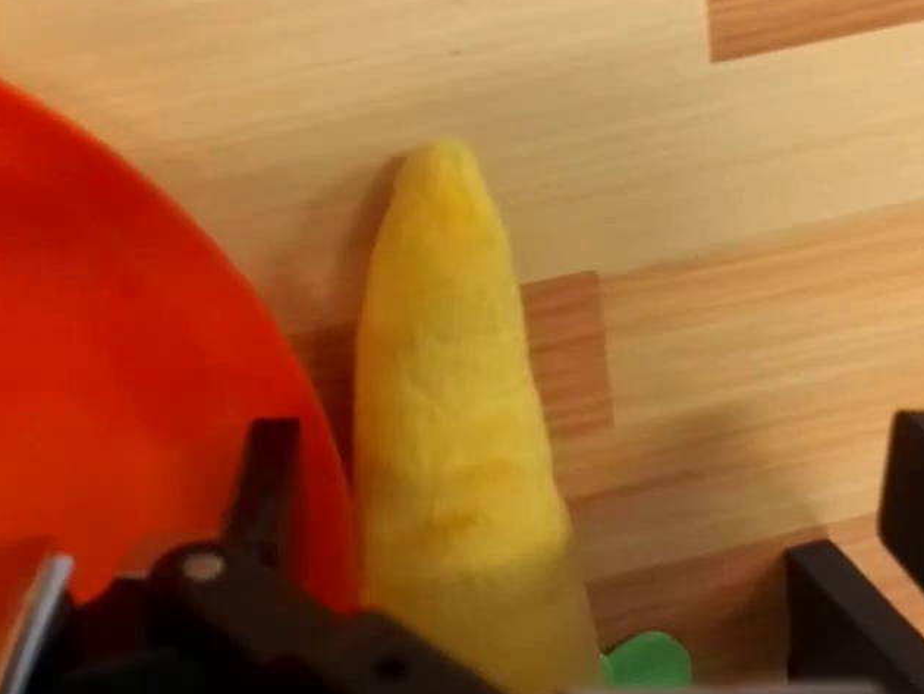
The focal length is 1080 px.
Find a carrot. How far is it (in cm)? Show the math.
Position in the image: (453, 421)
Endpoints: (352, 451), (543, 410)
Size in the image = √((543 − 352)² + (451 − 410)²) = 195 px
Actual size ≈ 3.3 cm
Depth = focal length × actual size ÷ size in the image = 1080 × 3.3 ÷ 195 = 18.3 cm
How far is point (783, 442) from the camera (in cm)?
21.0
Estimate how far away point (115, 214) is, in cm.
17.7
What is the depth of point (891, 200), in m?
0.198
